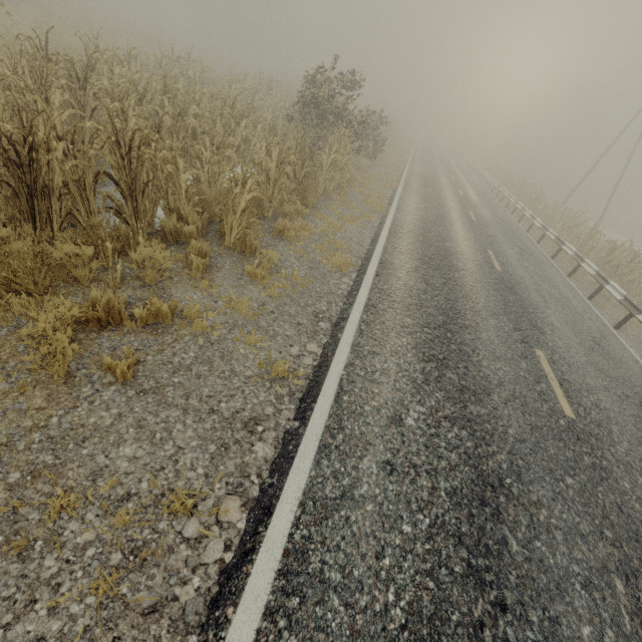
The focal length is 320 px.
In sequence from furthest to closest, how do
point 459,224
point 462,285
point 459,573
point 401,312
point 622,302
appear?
point 459,224 > point 622,302 > point 462,285 > point 401,312 > point 459,573

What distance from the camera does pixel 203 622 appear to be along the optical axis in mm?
2105

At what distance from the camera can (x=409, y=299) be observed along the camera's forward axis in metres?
6.35

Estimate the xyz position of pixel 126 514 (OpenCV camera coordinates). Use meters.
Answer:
(-1.48, 1.47, 2.45)

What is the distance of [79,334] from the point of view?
3510 mm

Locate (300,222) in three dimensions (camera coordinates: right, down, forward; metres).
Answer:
(-0.49, -2.36, 7.68)

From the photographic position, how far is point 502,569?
2.81 meters

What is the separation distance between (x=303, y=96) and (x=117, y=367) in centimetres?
1358

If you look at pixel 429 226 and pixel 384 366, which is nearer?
pixel 384 366

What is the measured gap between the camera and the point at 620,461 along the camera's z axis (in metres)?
4.50

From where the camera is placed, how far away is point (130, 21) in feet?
114

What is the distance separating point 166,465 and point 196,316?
1.98m

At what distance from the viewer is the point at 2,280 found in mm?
3486

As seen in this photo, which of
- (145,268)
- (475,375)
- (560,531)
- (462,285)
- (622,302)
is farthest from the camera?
(622,302)

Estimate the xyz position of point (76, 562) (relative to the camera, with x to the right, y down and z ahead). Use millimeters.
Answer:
(-1641, 1621, 2156)

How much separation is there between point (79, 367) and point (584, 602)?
5.14 meters

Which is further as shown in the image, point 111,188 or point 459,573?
point 111,188

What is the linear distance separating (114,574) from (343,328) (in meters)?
3.69

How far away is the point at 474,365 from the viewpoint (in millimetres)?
5188
